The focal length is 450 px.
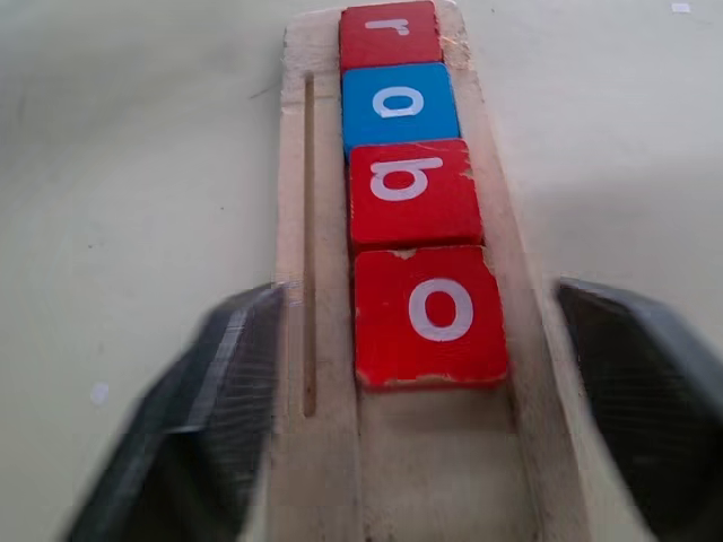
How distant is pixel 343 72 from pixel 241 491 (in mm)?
114

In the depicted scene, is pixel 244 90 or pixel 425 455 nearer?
pixel 425 455

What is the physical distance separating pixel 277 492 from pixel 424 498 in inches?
1.11

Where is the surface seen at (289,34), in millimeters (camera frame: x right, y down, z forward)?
(-23, -81, 151)

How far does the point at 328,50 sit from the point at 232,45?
39mm

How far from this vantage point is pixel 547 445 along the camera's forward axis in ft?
0.282

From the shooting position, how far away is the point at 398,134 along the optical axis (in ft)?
0.383

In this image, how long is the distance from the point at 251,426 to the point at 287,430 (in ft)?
0.056

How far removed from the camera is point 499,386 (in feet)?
0.297

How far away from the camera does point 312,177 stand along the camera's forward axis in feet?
0.394

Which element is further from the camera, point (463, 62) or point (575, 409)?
point (463, 62)

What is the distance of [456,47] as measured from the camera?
0.467 feet

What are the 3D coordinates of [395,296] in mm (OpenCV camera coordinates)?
(9, 5, 95)

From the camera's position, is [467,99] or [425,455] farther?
[467,99]

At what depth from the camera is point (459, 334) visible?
0.295 feet

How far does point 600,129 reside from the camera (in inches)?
4.89

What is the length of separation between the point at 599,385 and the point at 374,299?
1.77 inches

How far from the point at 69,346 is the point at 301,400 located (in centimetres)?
6.2

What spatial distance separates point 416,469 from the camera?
0.283 feet

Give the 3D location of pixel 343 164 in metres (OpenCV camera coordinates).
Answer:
(-0.003, -0.029, 0.122)

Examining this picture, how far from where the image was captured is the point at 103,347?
4.24 inches
